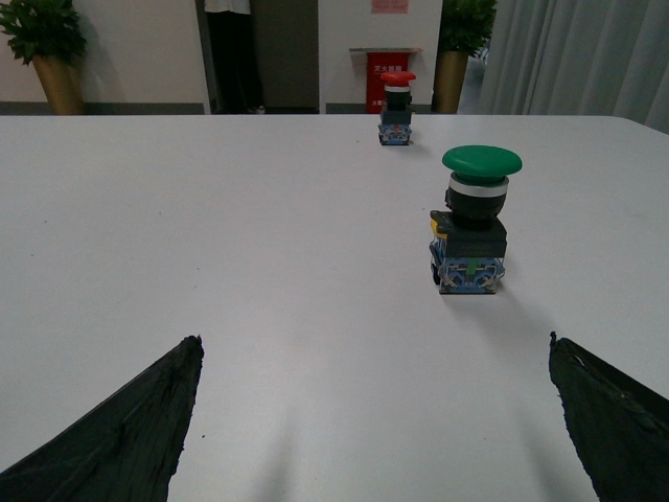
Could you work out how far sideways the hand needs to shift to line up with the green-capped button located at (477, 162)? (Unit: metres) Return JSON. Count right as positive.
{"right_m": 0.061}
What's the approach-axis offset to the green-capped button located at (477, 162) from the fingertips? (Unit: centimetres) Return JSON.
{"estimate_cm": 12.2}
